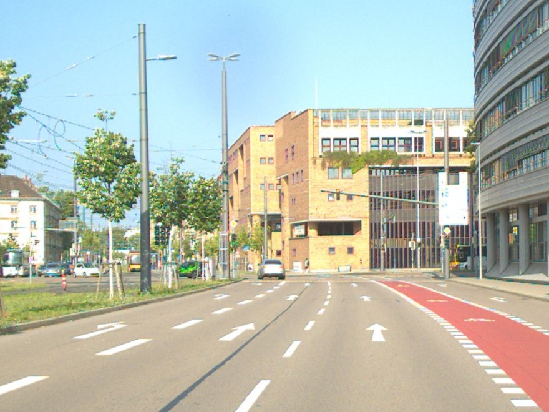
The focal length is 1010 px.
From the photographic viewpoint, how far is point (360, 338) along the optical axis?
1845 cm

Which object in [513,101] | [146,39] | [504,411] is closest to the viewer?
[504,411]

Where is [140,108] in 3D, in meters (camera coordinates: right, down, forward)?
(-4.90, -3.42, 38.43)

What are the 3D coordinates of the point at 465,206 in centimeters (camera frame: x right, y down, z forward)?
(1454, -2, 7590)

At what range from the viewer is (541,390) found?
11219 mm

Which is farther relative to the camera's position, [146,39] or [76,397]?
[146,39]

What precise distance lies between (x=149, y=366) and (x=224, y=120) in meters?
54.3

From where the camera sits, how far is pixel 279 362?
14471mm

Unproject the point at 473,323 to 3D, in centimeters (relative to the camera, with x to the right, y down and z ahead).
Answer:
(451, 254, 2251)

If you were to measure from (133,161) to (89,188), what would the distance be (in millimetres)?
1762

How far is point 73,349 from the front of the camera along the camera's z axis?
1656cm

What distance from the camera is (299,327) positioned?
21746 mm

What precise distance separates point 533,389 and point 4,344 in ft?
31.7

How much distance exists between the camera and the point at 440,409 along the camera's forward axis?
32.8ft

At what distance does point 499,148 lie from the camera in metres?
61.8

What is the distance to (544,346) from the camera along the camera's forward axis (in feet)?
54.9

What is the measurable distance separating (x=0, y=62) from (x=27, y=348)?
28.4ft

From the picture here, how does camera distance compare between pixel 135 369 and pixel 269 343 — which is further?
pixel 269 343

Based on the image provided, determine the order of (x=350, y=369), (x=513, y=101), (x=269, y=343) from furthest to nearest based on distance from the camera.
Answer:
(x=513, y=101) > (x=269, y=343) > (x=350, y=369)

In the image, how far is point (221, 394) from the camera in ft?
37.1

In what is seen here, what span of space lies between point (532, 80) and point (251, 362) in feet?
137

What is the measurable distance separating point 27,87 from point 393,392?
1488 cm

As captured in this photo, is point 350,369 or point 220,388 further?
point 350,369
